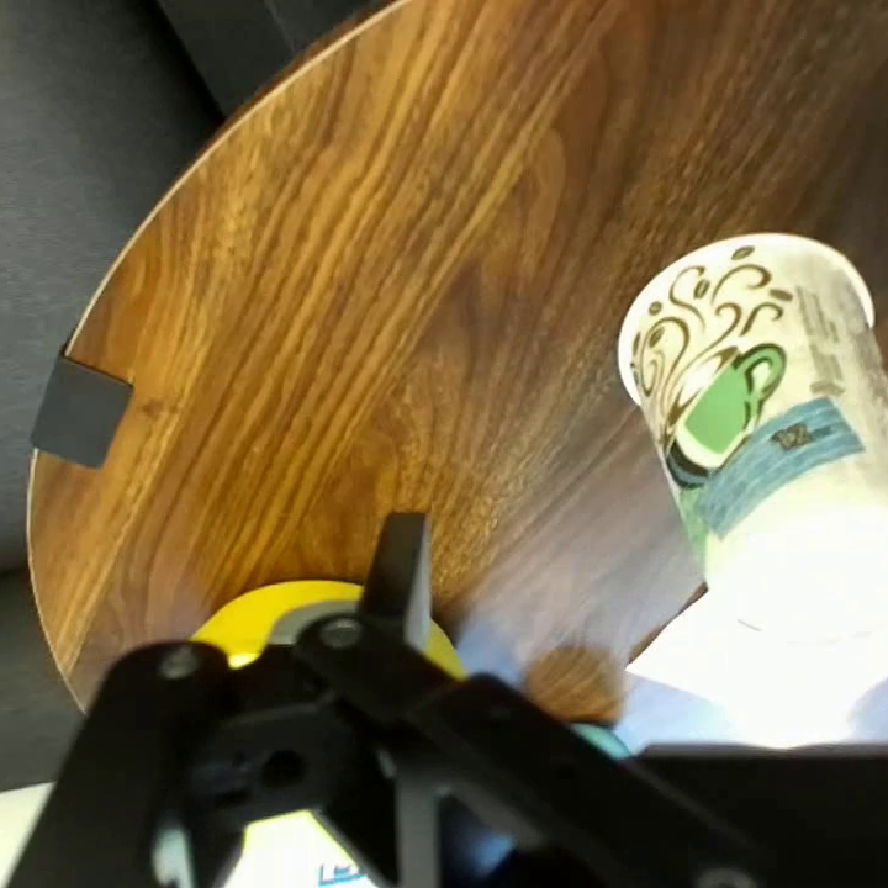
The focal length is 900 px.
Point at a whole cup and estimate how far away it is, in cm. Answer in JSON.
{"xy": [756, 384], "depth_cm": 26.0}
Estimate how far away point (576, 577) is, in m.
0.416
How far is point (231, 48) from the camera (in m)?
1.239
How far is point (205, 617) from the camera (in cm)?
43.6
